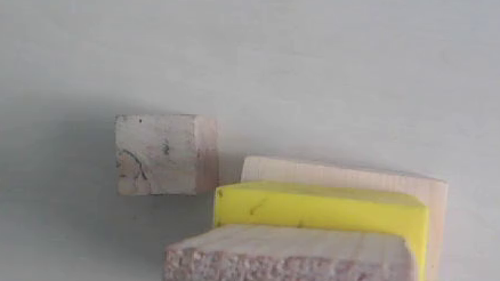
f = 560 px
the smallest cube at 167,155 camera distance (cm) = 27.3
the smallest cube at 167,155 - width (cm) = 5.2
